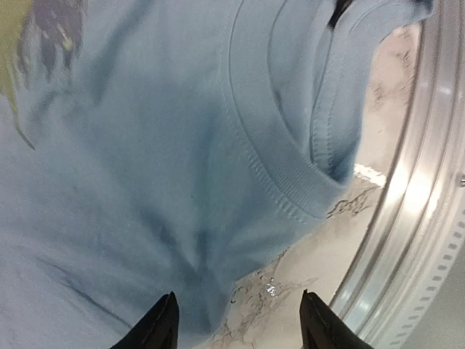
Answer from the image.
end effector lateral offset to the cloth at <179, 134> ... Left by 2.8 centimeters.
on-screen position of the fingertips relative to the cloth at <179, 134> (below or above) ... Below.
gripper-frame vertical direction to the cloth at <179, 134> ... Up.
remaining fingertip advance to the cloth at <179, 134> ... 4.8 centimeters.
